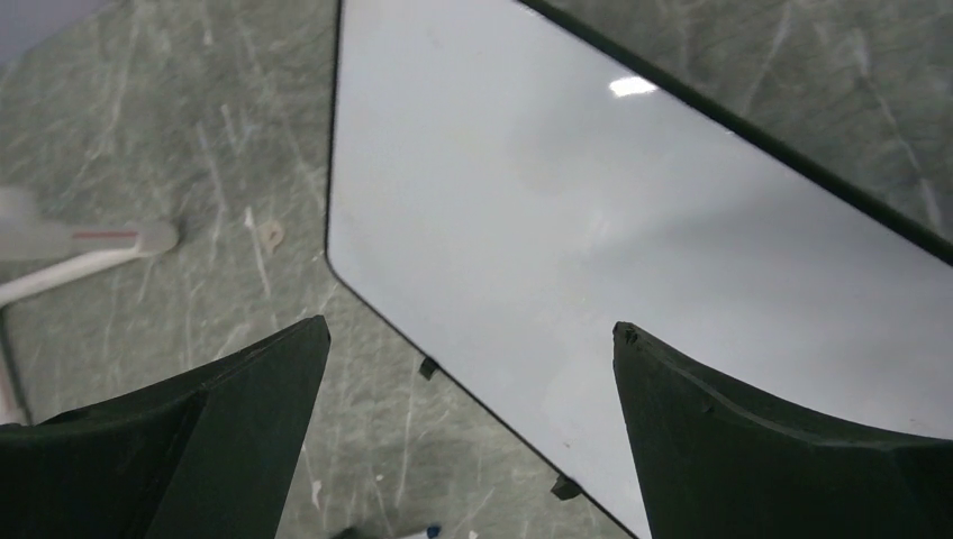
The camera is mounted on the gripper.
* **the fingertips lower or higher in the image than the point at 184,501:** higher
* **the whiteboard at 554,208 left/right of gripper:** right
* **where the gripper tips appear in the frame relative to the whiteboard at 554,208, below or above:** below
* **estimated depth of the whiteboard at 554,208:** 10 inches
